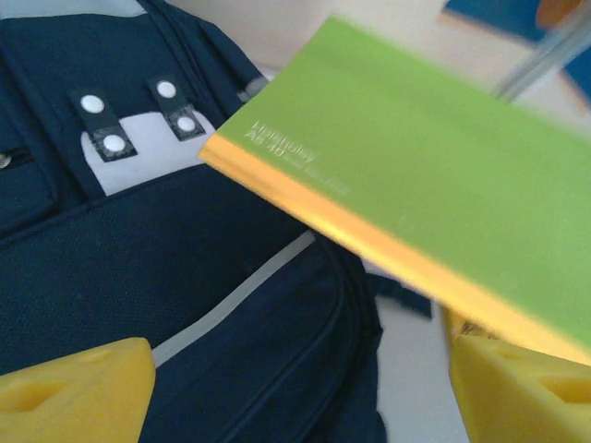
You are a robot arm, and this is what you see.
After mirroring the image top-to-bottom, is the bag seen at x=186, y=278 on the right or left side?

left

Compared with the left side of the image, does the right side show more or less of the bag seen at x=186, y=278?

less

